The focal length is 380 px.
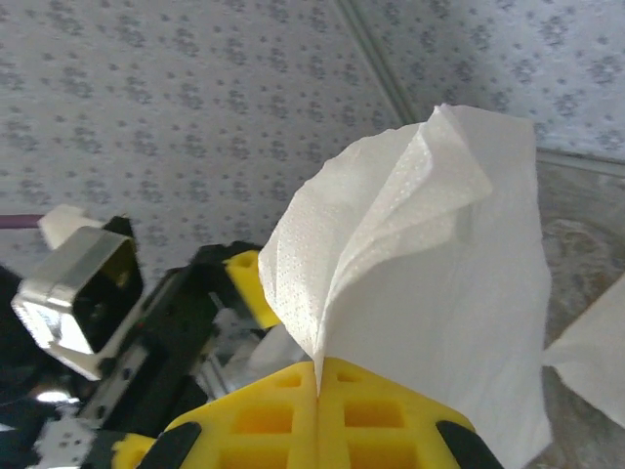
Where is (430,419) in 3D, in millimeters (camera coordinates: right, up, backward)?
(19, -31, -63)

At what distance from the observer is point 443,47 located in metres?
0.69

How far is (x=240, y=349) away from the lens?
2.739 feet

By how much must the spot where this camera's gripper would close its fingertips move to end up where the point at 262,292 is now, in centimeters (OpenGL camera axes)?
(-3.3, 0.0, -14.3)

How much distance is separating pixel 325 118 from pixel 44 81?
1.654 feet

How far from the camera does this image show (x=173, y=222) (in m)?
0.73

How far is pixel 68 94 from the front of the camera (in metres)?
0.58

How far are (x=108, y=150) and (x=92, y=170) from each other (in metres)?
0.04

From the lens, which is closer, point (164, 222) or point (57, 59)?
point (57, 59)

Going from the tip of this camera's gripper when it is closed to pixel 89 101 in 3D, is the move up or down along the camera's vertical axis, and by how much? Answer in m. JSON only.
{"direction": "up", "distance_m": 0.248}

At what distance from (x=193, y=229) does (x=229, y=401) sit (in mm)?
722

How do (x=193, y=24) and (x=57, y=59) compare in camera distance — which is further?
(x=193, y=24)

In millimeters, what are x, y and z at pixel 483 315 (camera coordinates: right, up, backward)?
(84, -40, -188)

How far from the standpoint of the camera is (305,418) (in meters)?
0.06

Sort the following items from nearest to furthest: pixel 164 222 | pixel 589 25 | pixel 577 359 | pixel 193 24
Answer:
1. pixel 577 359
2. pixel 589 25
3. pixel 193 24
4. pixel 164 222

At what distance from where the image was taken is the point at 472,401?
186 millimetres

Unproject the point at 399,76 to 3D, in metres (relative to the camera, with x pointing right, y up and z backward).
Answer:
(0.192, 0.353, -0.846)

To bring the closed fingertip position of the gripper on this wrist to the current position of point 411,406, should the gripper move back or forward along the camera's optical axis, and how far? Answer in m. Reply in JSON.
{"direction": "back", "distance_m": 0.026}

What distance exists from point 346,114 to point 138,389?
29.87 inches

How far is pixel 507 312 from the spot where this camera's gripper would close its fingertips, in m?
0.14

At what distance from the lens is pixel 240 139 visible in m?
0.75

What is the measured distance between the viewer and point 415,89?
842 mm

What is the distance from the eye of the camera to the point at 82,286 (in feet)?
0.49

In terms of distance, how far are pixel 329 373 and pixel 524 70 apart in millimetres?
689

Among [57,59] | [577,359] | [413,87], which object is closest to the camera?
[577,359]

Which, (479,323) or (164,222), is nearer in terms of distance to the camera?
(479,323)

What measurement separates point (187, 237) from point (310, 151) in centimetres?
31.6
